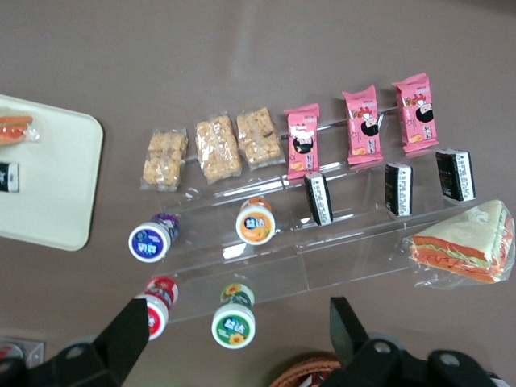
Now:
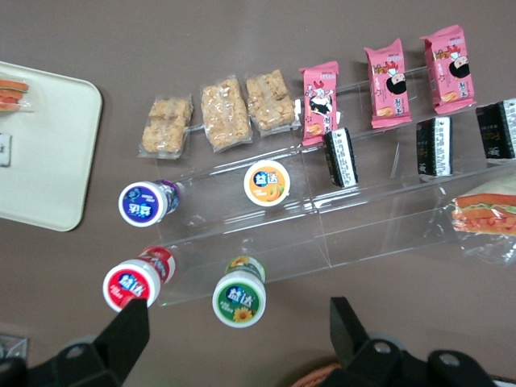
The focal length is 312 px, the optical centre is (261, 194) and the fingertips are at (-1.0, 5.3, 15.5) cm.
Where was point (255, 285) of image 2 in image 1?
[246, 316]
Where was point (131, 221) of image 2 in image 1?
[139, 257]
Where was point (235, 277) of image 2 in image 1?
[229, 310]
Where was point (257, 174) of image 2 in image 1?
[247, 219]
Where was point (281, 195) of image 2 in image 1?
[268, 236]
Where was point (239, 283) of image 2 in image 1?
[233, 315]
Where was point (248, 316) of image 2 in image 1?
[241, 340]
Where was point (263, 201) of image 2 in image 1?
[252, 241]
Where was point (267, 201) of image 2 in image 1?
[255, 241]
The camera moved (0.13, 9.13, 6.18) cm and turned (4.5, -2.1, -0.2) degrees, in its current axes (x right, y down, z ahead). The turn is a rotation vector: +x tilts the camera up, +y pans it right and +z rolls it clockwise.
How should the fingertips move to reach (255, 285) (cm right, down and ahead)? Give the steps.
In image 1: (246, 316)
Lens distortion: small
With the camera's turn undone = (246, 316) rotated by (-4.5, 2.1, 0.2) degrees = (257, 345)
Disparity in y = 345 - 285 = 60 px
Pixels from centre = 345 - 194 = 151 px
Depth = (focal length × move down - pixels from centre × move ahead) / disparity = (312 × 9.13 - 151 × 6.18) / 60 = (2848.56 - 933.18) / 60 = 1915.38 / 60 = 31.9 cm
Right of the camera = (x - centre x) × depth / focal length = (255 - 261) × 31.9 / 312 = -0.6 cm
Down from the camera = (y - centre y) × depth / focal length = (285 - 194) × 31.9 / 312 = 9.3 cm
Offset = (right, down, depth) - fingertips = (-0.6, 9.3, 31.9) - (-1.0, 5.3, 15.5) = (0.4, 4.0, 16.4) cm
Would the fingertips close on that exact spot? no
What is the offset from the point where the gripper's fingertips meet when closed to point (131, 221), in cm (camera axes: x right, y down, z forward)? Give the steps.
In image 1: (139, 257)
Lens distortion: small
With the camera's turn undone = (139, 257) rotated by (-4.5, 2.1, 0.2) degrees = (150, 282)
Disparity in y = 282 - 221 = 61 px
Pixels from centre = 282 - 194 = 88 px
Depth = (focal length × move down - pixels from centre × move ahead) / disparity = (312 × 9.13 - 88 × 6.18) / 61 = (2848.56 - 543.84) / 61 = 2304.72 / 61 = 37.8 cm
Right of the camera ≈ -16.0 cm
Down from the camera ≈ 3.3 cm
Offset = (right, down, depth) - fingertips = (-16.0, 3.3, 37.8) - (-1.0, 5.3, 15.5) = (-15.0, -2.0, 22.3) cm
Would the fingertips close on that exact spot? no
